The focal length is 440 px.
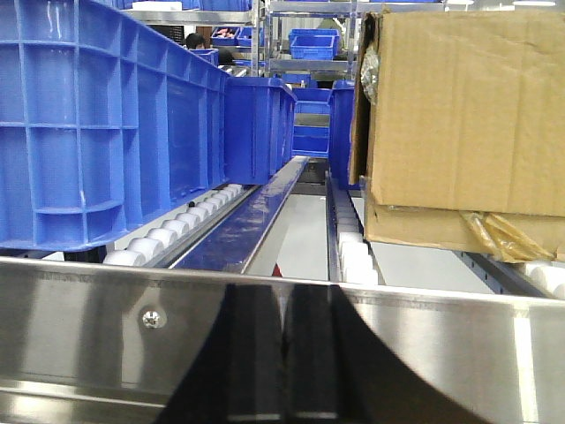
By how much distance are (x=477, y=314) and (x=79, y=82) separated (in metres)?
0.266

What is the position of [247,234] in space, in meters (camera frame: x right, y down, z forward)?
(-0.025, 0.027, 0.334)

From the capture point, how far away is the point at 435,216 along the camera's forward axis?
1.189 feet

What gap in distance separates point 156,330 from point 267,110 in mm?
514

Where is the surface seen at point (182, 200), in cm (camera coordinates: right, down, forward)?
(-10.6, 0.0, 47.4)

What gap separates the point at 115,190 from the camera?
316 millimetres

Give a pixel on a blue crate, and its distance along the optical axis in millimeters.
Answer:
(89, 116), 290 millimeters

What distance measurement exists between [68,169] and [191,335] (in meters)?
0.146

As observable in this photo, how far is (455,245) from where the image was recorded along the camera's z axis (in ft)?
1.195

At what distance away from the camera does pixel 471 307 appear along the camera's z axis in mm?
209

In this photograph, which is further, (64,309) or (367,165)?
(367,165)

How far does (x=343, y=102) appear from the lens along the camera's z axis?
676mm

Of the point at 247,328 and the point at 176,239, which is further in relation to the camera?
the point at 176,239

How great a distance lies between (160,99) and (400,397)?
367mm

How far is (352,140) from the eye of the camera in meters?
0.394

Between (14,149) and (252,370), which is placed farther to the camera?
(14,149)

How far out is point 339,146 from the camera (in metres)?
0.703

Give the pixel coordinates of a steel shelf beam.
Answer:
(107,319)

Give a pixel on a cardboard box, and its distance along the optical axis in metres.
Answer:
[459,116], 0.343 metres

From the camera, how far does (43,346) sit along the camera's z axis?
0.214 meters
